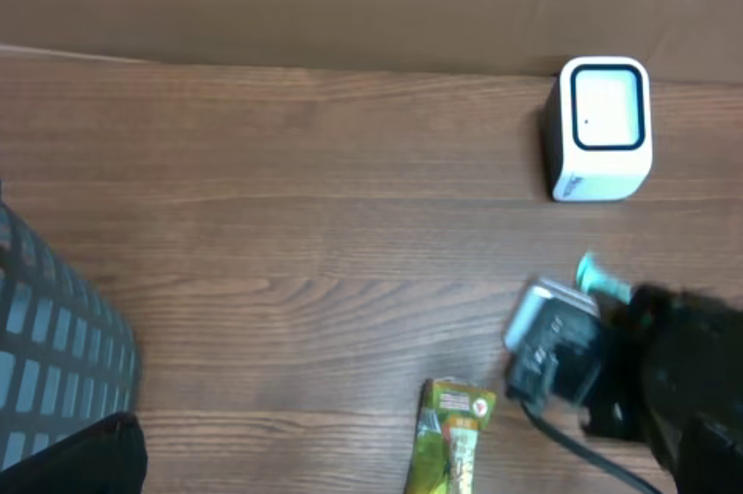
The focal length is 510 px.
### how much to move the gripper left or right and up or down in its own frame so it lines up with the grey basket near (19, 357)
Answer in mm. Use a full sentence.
In the gripper's frame, pointing the fingers straight at the grey basket near (19, 357) calls for a shift of 198 millimetres left and 85 millimetres down.

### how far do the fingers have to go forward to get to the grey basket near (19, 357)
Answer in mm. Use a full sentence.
Ignoring sideways offset, the grey basket near (19, 357) is ahead of the fingertips along the tool axis by 140 millimetres.

